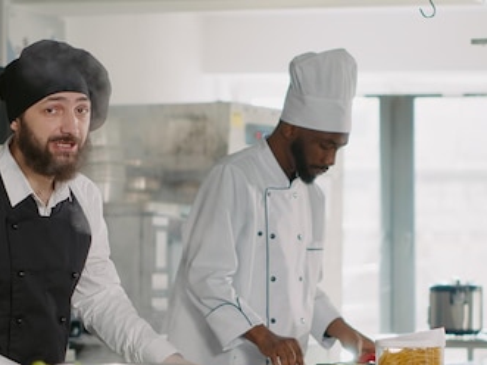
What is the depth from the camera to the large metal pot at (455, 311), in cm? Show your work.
Edge pixels: (428, 308), (483, 308)
True size parallel to the image plane ≈ 30.2 cm
Size in pixels = 483 − 428 = 55 px
Focal length ≈ 1440 px
Distance = focal length × true size / size in pixels = 1440 × 30.2 / 55 = 790.7 cm
